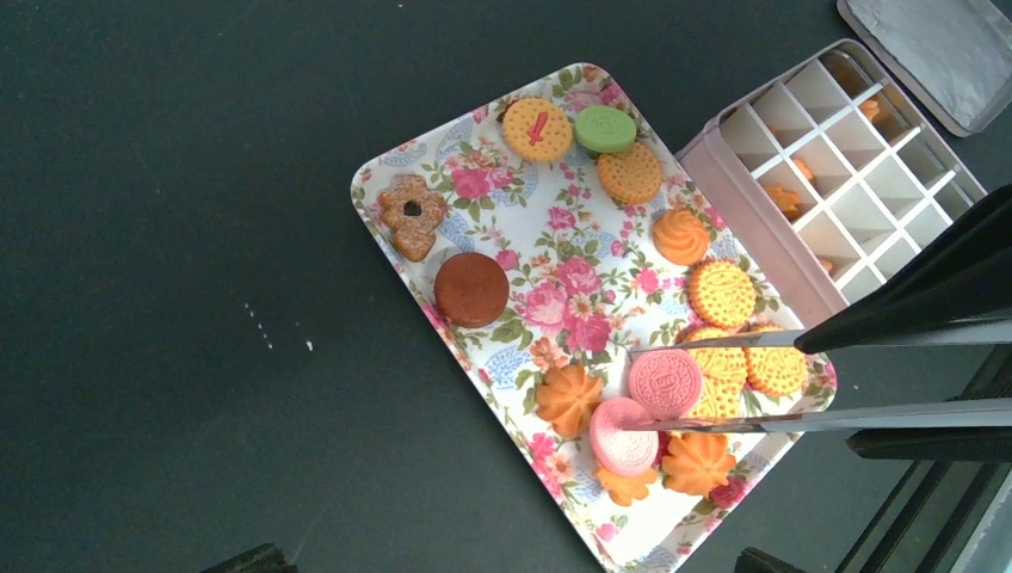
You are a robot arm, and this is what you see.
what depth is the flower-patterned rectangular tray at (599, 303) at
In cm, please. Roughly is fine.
34 cm

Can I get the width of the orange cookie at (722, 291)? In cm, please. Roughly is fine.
5 cm

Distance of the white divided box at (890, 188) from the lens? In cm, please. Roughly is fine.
38 cm

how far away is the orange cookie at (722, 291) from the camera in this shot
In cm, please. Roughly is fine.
35 cm

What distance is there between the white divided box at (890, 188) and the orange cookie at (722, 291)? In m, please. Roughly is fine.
0.16 m

